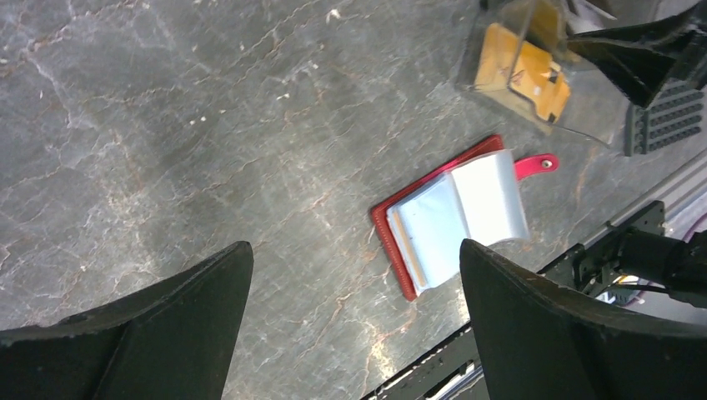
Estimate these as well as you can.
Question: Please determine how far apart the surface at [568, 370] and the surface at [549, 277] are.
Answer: 42.7cm

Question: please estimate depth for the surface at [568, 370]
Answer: 7.2cm

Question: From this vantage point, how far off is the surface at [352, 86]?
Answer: 28.5cm

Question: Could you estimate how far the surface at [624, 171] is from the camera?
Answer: 47.9cm

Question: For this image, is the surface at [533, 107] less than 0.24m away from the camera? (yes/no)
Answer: no

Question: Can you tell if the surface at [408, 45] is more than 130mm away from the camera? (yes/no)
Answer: yes

